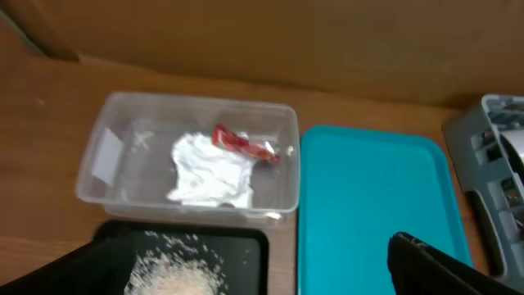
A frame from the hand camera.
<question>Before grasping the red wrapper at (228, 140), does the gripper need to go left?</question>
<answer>yes</answer>
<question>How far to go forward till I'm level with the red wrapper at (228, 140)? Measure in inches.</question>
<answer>15.0 inches along the approach axis.</answer>
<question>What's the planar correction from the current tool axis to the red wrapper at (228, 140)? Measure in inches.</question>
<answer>Go 2.6 inches to the left and 5.2 inches down.</answer>
